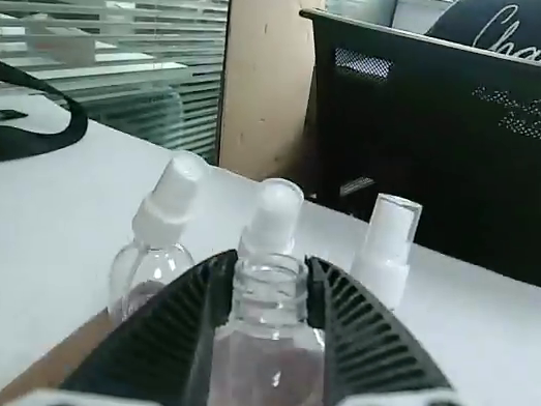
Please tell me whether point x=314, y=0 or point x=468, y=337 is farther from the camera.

Point x=314, y=0

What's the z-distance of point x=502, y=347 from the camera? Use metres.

0.332 m

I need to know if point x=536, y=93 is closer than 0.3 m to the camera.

No

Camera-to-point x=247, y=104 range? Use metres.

1.203 m

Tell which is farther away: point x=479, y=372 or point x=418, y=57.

Point x=418, y=57

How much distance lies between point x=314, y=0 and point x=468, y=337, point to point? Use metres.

1.160 m

